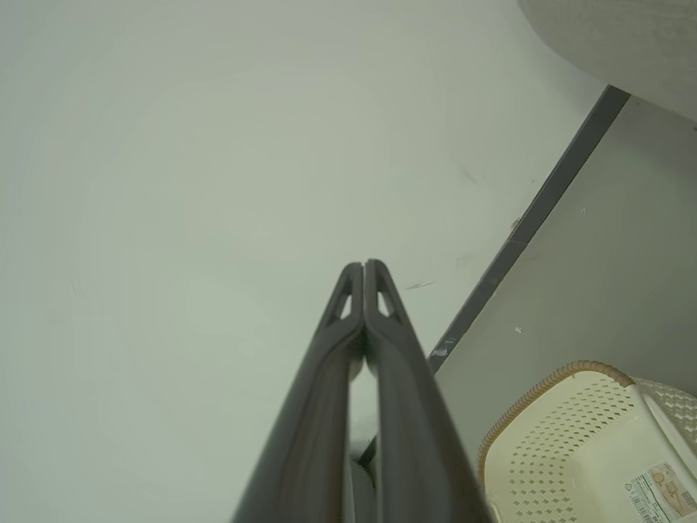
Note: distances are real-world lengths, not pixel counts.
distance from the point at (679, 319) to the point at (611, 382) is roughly 5.1 inches
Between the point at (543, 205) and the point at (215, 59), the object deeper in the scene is the point at (543, 205).
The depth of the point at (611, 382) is 15.1 inches.
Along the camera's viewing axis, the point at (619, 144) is 20.5 inches out.
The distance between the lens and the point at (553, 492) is 19.4 inches.
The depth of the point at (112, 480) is 46.0 inches.
